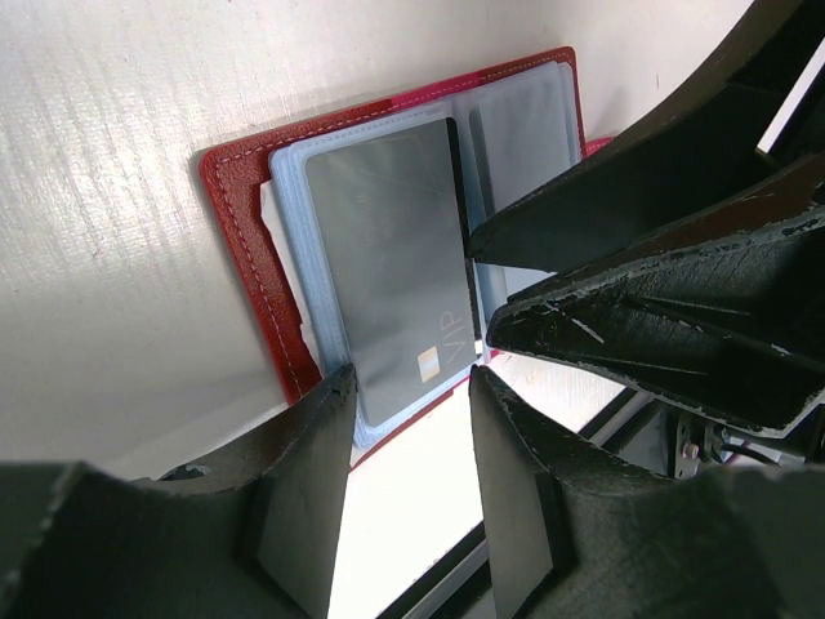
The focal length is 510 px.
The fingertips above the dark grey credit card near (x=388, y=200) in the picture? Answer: no
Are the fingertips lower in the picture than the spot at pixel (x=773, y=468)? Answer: no
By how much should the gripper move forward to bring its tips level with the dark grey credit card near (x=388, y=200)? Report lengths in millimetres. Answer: roughly 37 millimetres
